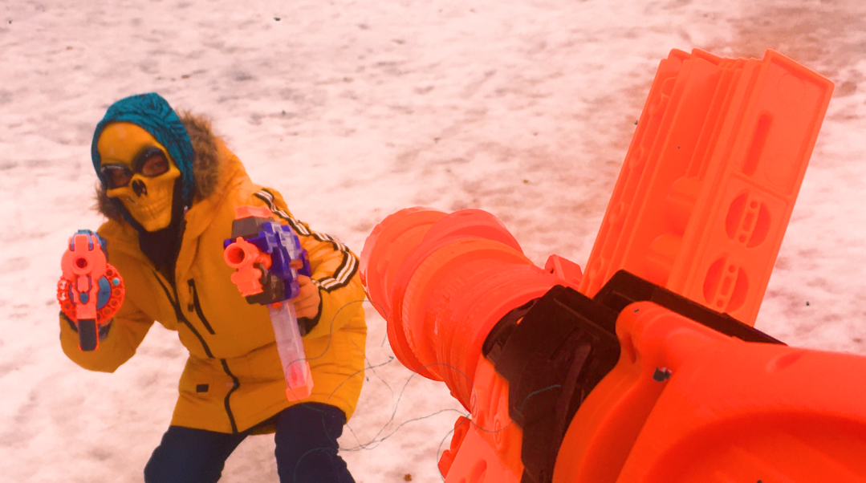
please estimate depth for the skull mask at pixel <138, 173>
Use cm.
Around 126.9 centimetres.
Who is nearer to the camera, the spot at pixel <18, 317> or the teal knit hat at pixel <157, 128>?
The teal knit hat at pixel <157, 128> is closer to the camera.
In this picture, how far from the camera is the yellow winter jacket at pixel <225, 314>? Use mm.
About 1421 millimetres from the camera.
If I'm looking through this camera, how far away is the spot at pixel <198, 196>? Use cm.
It's 136.1 centimetres away.
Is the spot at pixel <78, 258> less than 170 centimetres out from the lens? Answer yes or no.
yes
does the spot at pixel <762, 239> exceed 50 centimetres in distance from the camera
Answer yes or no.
yes
